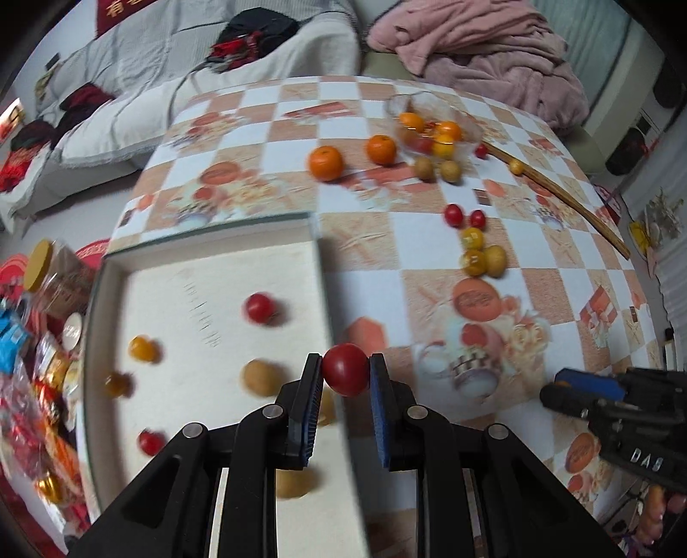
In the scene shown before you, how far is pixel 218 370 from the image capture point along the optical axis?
0.566ft

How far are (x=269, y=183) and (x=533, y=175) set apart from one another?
0.361 m

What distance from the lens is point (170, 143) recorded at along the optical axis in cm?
29.6

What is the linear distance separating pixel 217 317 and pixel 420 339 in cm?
15.9

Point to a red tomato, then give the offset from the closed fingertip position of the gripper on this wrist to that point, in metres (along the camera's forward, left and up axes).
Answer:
(345, 374), offset (-0.020, 0.000, 0.000)

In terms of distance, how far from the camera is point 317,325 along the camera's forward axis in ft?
0.635

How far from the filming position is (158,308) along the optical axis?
0.619ft

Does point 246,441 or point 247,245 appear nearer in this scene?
point 246,441

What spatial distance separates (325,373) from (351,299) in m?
0.098

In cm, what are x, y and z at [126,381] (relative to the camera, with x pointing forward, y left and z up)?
(15.9, 18.8, -7.6)

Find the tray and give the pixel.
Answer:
(316, 275)

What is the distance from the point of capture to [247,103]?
0.335 meters

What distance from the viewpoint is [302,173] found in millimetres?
263

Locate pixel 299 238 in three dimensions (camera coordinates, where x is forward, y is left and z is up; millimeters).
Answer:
(220, 40, 46)

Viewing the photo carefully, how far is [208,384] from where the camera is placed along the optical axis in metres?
0.167

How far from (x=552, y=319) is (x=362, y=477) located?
22.9cm

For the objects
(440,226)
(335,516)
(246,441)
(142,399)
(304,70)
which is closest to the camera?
(246,441)

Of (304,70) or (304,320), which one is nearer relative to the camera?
(304,320)

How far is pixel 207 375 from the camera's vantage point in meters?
0.170
